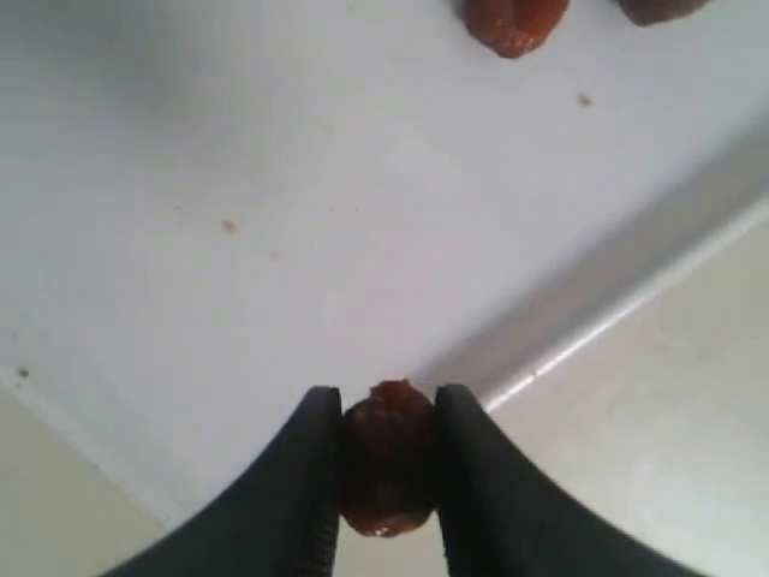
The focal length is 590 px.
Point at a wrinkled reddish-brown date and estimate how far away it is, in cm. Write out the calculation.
Location: (386, 435)
Edge pixels: (386, 381), (386, 536)
Size in the image = 536 − 381 = 155 px
True size ≈ 2.6 cm
Distance from the camera = focal length × true size / size in the image = 590 × 2.6 / 155 = 9.9 cm
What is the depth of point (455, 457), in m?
0.094
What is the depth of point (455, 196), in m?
0.168
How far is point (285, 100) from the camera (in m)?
0.156
